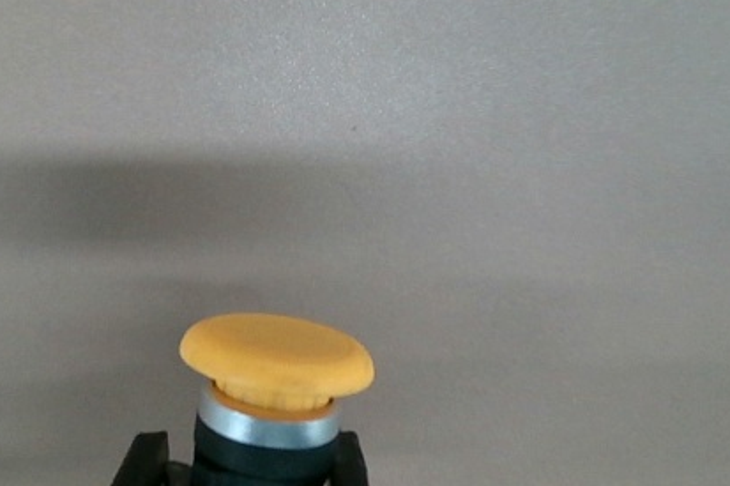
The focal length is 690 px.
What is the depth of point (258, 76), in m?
0.222
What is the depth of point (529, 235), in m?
0.232
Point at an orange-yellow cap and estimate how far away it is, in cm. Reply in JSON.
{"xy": [280, 363], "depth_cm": 13.6}
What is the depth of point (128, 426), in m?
0.236
